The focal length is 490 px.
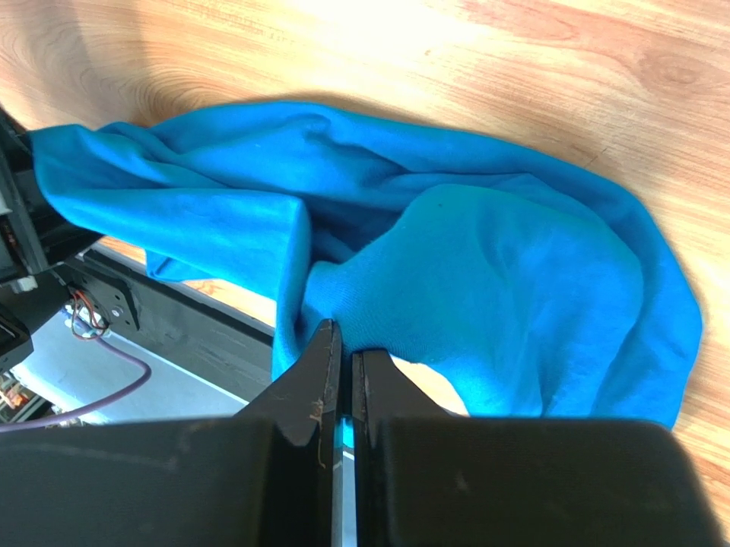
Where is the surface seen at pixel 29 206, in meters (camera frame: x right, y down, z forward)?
(-0.182, -0.037, 0.259)

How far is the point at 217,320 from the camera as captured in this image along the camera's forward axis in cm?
42.1

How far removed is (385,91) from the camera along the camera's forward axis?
0.21m

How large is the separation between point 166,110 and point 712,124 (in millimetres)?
261

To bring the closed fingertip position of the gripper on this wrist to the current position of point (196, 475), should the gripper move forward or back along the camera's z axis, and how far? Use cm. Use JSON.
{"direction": "back", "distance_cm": 11.8}

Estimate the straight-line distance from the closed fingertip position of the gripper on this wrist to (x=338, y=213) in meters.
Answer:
0.10

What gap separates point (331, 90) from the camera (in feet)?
0.74

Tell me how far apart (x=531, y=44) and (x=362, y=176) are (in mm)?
87

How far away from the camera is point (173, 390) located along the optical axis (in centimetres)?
58.3

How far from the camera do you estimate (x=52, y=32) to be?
0.900 ft

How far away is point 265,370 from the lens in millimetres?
443

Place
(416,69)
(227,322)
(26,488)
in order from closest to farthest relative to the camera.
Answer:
1. (26,488)
2. (416,69)
3. (227,322)

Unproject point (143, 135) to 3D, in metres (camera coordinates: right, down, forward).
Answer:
(-0.124, -0.077, 0.270)

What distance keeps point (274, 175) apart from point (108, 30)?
0.414 feet

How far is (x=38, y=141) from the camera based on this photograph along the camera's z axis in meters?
0.25

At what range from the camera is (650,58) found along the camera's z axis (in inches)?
6.51

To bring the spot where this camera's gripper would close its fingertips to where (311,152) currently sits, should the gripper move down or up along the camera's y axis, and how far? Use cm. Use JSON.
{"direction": "up", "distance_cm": 7.3}

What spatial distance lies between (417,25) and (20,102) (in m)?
0.30

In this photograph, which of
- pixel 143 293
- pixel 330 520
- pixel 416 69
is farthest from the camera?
pixel 143 293

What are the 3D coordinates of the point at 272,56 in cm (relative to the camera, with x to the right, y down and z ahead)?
(-4.3, -10.1, 22.6)

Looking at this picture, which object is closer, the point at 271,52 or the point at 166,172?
the point at 271,52

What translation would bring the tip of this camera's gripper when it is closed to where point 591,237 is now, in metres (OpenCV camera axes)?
(0.093, -0.031, 0.043)

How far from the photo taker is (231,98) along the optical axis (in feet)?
0.83

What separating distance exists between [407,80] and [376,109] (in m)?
0.02

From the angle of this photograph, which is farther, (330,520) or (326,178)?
(326,178)

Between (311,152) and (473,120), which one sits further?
(311,152)
